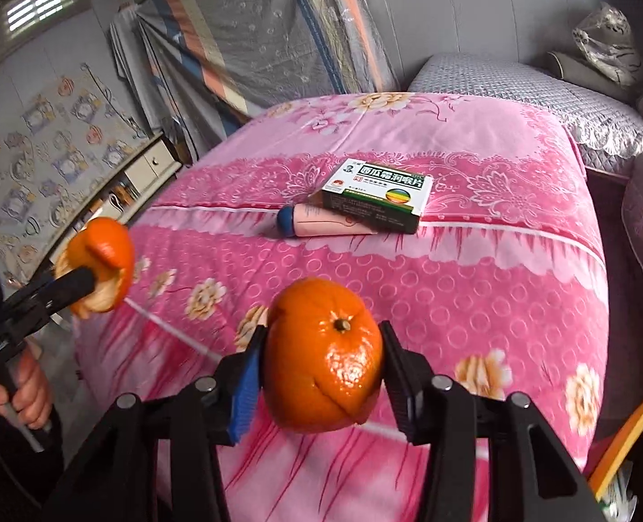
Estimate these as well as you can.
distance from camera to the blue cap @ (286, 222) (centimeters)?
26.8 cm.
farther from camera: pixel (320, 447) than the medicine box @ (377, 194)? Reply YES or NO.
NO.
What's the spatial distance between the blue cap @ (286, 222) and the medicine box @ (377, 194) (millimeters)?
91 mm.
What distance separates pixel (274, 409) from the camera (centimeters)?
9.0 cm.
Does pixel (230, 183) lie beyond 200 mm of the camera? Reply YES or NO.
YES.
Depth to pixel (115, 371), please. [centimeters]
22.2 cm.
